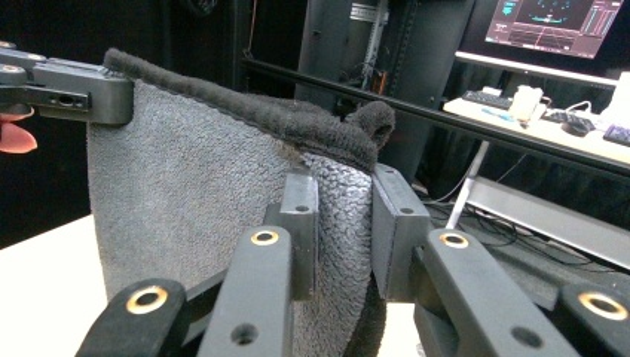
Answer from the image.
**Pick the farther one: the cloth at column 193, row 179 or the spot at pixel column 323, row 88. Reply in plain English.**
I think the spot at pixel column 323, row 88.

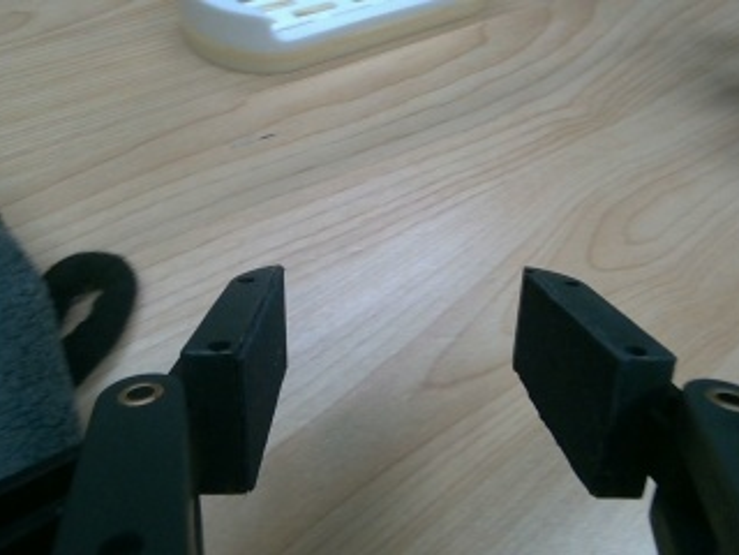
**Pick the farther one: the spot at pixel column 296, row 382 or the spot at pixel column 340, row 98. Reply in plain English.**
I think the spot at pixel column 340, row 98.

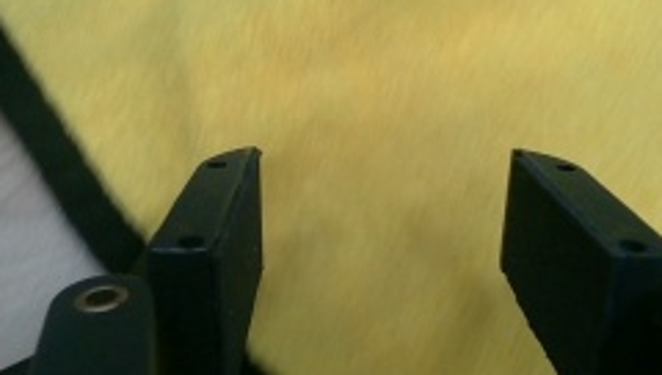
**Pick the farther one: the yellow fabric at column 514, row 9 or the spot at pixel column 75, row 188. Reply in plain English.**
I think the yellow fabric at column 514, row 9.

